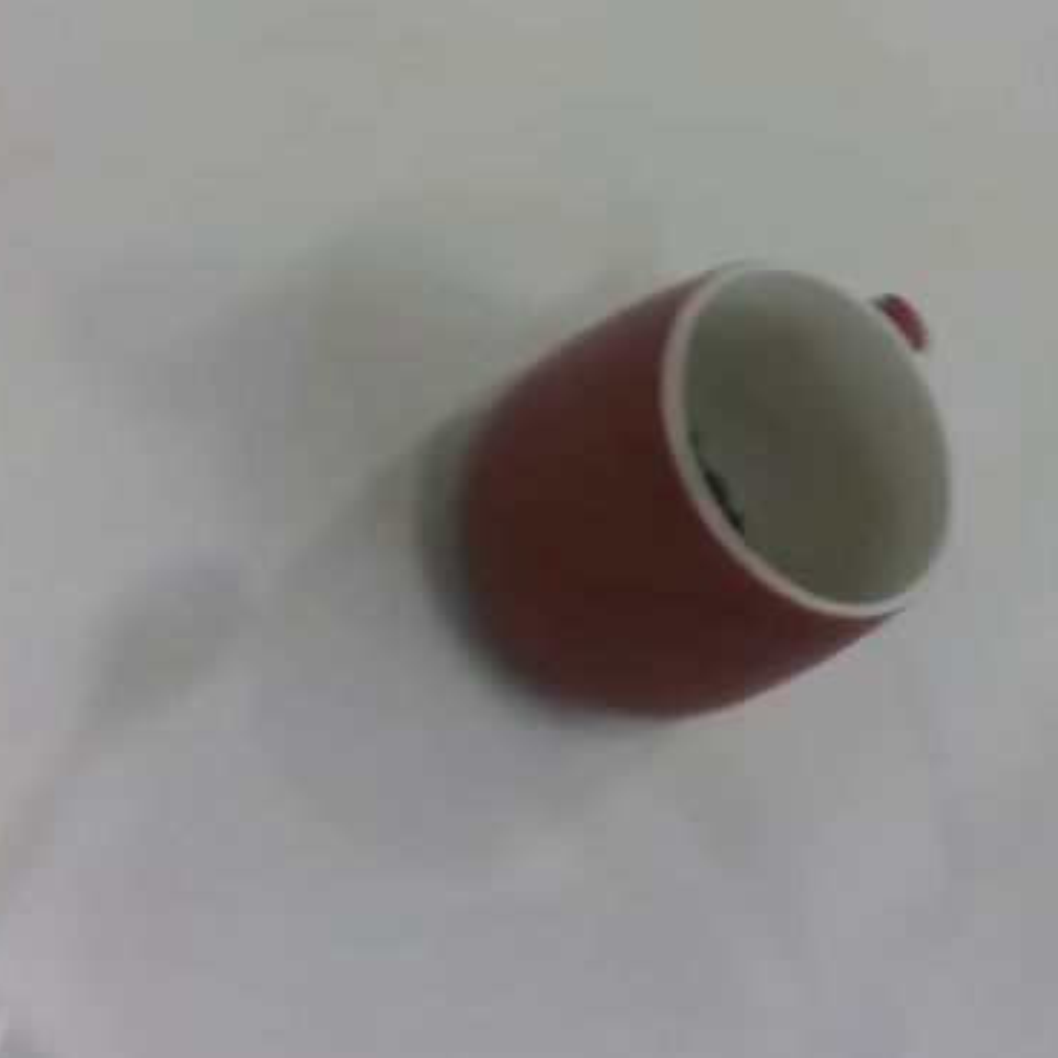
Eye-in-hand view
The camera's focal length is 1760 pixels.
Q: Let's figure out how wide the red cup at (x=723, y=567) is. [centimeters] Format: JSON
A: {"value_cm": 11.0}
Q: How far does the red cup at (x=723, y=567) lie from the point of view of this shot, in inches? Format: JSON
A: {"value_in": 13.4}
